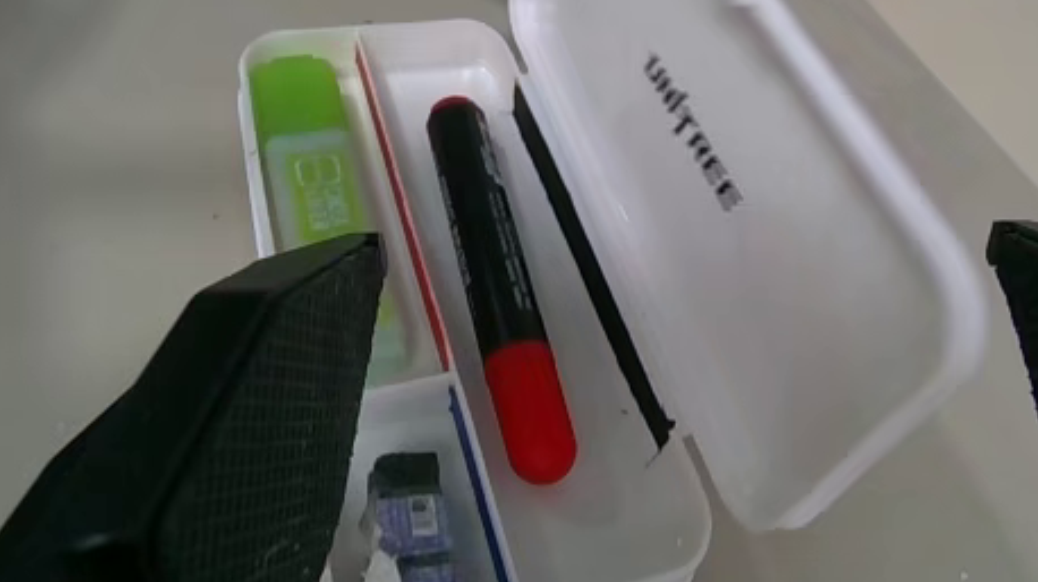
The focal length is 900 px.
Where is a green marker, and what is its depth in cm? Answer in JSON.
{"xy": [304, 141], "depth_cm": 25.6}
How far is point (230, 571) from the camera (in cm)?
6.3
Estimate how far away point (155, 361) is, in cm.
6.8
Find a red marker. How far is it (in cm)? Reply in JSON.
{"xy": [522, 374], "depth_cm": 22.3}
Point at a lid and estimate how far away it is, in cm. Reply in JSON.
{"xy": [803, 198], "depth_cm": 19.3}
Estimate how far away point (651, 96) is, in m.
0.25
